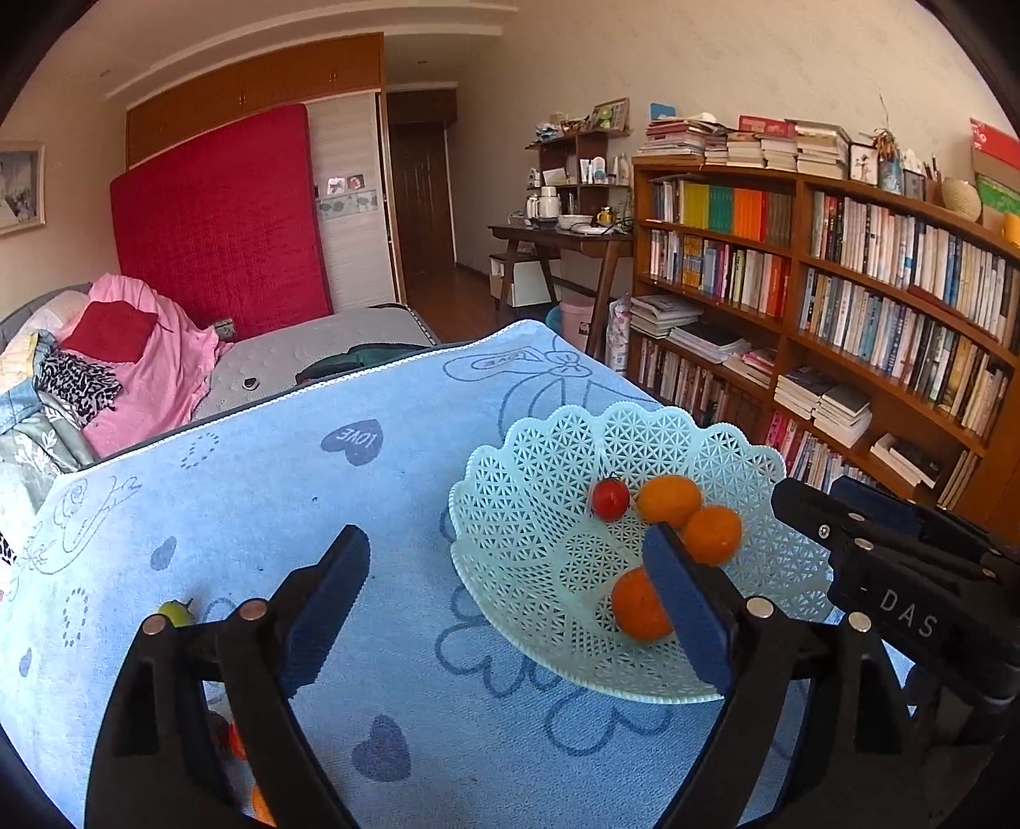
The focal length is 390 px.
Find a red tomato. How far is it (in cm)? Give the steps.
Position in the image: (611, 496)
Endpoints: (610, 477), (610, 521)
Size in the image = 521 - 477 = 44 px
Actual size ≈ 2.9 cm
Depth = focal length × actual size / size in the image = 390 × 2.9 / 44 = 25.7 cm
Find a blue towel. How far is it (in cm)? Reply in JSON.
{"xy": [430, 724], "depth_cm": 14.8}
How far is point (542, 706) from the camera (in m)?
0.154
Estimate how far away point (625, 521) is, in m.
0.248
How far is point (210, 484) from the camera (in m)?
0.299
